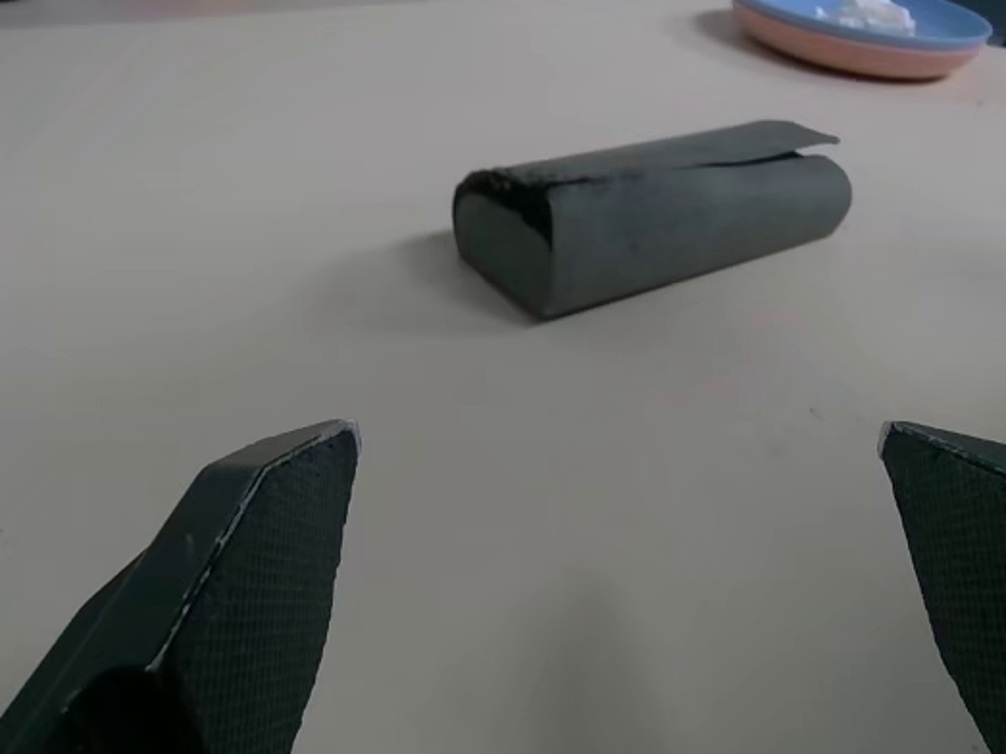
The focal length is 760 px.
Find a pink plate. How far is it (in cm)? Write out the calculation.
Location: (849, 56)
Edges: (742, 27), (960, 67)
Apparent span = √((960 − 742)² + (67 − 27)²) = 222 px
Actual span ≈ 15.4 cm
Depth = focal length × actual span ÷ apparent span = 760 × 15.4 ÷ 222 = 52.7 cm
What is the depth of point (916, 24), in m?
0.593
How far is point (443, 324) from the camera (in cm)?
24.5
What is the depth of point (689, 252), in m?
0.275
